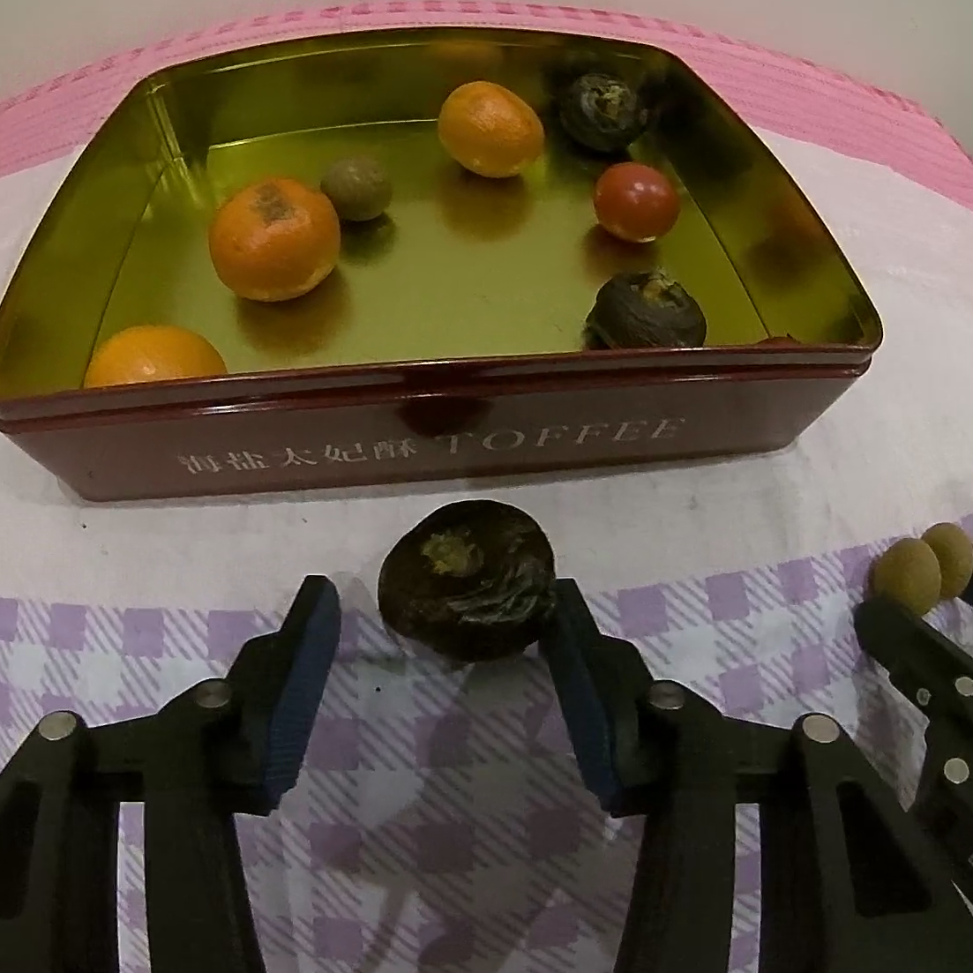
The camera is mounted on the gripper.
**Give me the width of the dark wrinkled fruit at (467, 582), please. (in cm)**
3.4 cm

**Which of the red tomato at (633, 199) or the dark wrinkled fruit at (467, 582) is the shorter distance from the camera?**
the dark wrinkled fruit

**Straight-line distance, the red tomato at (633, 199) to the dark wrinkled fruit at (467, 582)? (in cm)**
13.8 cm

